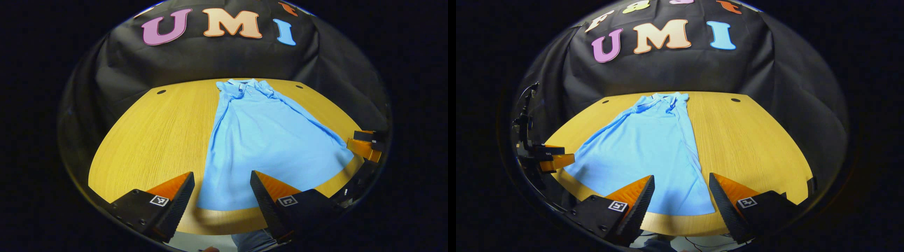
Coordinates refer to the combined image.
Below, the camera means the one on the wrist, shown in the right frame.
Q: quick check: the spot at <773, 158> or the black cloth wall near <665, 69> closer to cam?
A: The spot at <773, 158>
Q: When you look at this photo, can you tell me which of the two, the table near <753, 140> or the spot at <662, 51>, is positioned farther away from the camera that took it?
A: The spot at <662, 51>
Q: depth from camera for the spot at <739, 65>
No need to be exact.
A: 535 millimetres
